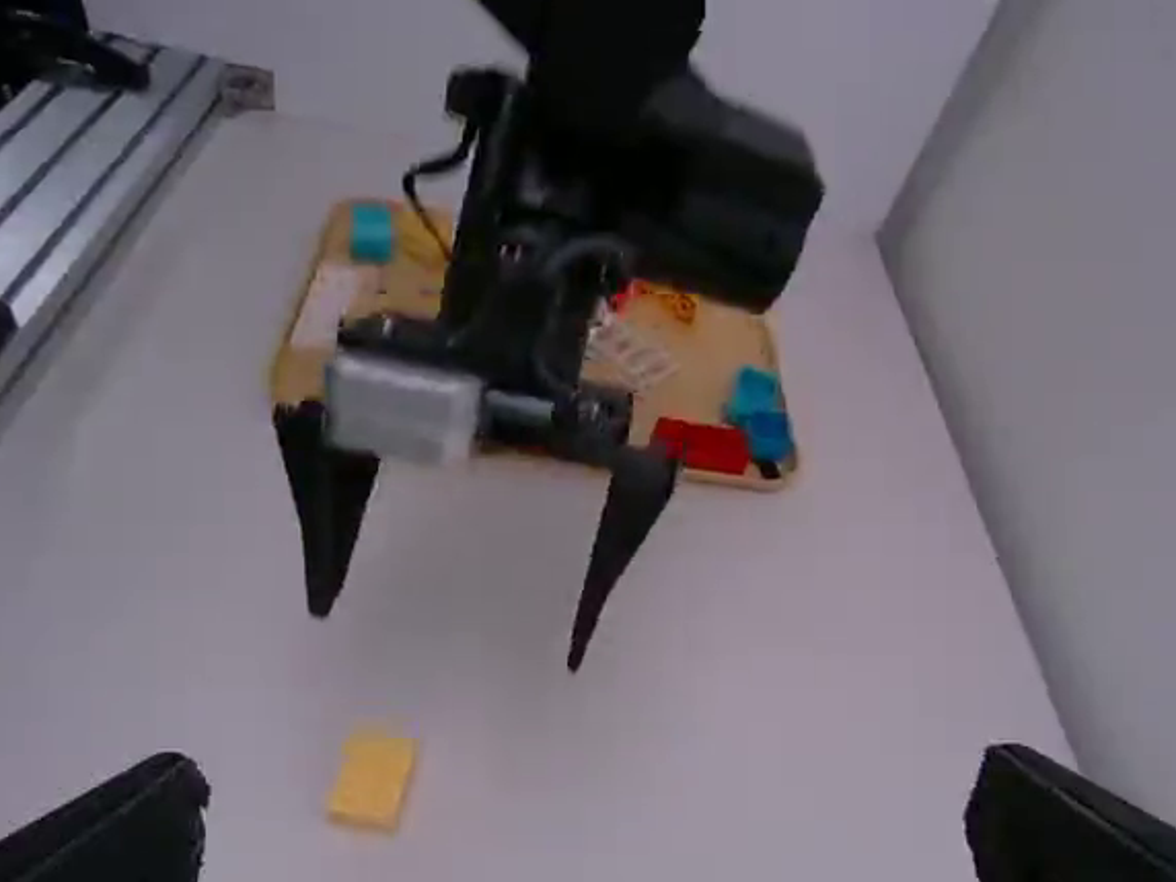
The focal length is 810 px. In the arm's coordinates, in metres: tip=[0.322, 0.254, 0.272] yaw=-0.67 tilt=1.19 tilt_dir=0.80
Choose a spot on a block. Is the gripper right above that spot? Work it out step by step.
Block: pixel (371, 784)
Where the gripper would land: below the image
Gap right in the image ~ -0.038 m
Gap up in the image ~ 0.118 m
Image right, in the arm's axes = (cos(yaw), sin(yaw)) = (cos(-0.67), sin(-0.67)) = (0.784, -0.621)
Image up, in the arm's axes = (-sin(yaw), cos(yaw)) = (0.621, 0.784)
Move = gap right * image right + gap up * image up = -0.038 * (0.784, -0.621) + 0.118 * (0.621, 0.784) = (0.043, 0.116) m
Goal = tip + move = (0.322, 0.254) + (0.043, 0.116) = (0.365, 0.370) m
Distance to move = sqrt(0.043**2 + 0.116**2) = 0.124 m
Lined up (within 0.02 m)? 0.124 >= 0.02, so no
